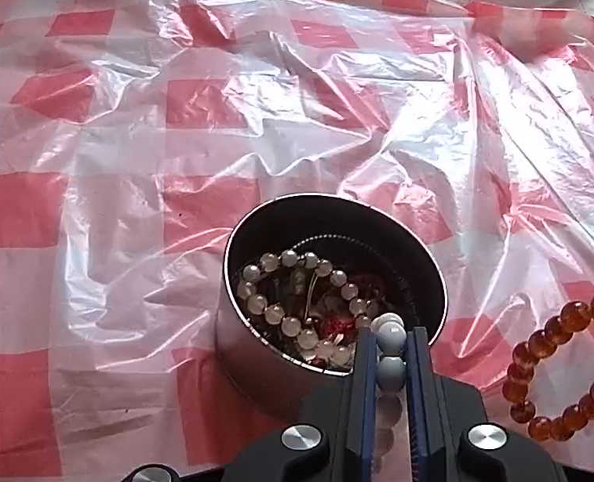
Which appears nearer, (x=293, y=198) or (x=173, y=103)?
(x=293, y=198)

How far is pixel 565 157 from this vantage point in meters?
0.347

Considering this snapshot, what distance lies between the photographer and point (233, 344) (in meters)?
0.193

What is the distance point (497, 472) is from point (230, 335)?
0.453 ft

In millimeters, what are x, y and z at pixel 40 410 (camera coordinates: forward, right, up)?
(174, -110, -70)

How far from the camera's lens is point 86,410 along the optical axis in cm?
17.9

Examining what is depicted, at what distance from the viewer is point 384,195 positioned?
30.5cm

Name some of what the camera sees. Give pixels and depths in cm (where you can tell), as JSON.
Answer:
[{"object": "round metal tin", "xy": [261, 378], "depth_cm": 18.8}, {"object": "white bead bracelet", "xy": [391, 374]}, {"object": "crinkled red-and-white checked plastic sheet", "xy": [19, 212], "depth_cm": 22.9}]

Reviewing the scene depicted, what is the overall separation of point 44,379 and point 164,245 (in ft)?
0.307

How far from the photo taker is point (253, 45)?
390 mm

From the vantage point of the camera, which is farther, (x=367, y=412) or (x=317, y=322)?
(x=317, y=322)

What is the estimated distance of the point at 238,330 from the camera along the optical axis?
0.183 metres

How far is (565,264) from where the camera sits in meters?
0.272

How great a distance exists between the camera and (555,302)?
24.2cm

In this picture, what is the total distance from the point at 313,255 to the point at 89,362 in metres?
0.112

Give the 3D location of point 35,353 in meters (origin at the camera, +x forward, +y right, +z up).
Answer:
(0.186, -0.116, -0.049)

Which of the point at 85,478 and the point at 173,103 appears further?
the point at 173,103
